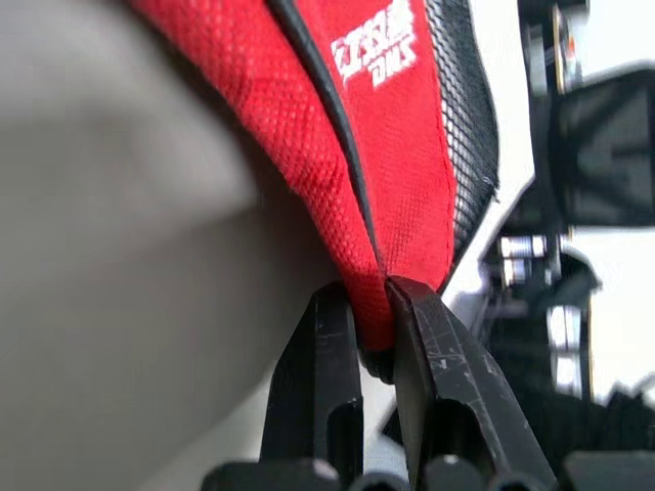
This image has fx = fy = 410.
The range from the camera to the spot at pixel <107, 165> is 67 millimeters.
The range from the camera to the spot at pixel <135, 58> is 68 millimeters.
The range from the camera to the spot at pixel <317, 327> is 72 millimeters.
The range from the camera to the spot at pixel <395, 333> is 84 millimeters.
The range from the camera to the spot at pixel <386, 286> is 87 millimeters.
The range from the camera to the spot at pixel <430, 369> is 64 millimeters.
